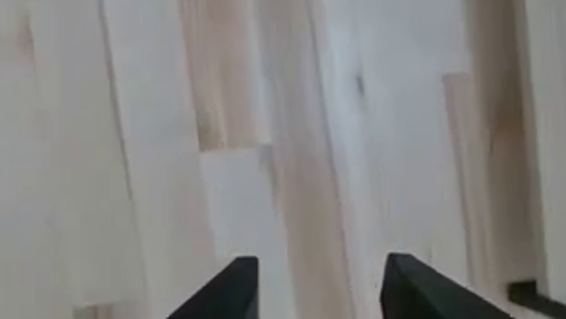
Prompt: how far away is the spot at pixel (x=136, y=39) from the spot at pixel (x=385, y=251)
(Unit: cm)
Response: Approx. 19.8 cm

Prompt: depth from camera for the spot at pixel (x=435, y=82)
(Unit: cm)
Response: Approx. 38.0 cm

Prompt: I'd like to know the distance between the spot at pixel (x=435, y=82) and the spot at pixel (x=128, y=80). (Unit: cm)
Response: Approx. 18.8 cm

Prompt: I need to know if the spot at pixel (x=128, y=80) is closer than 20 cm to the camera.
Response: No

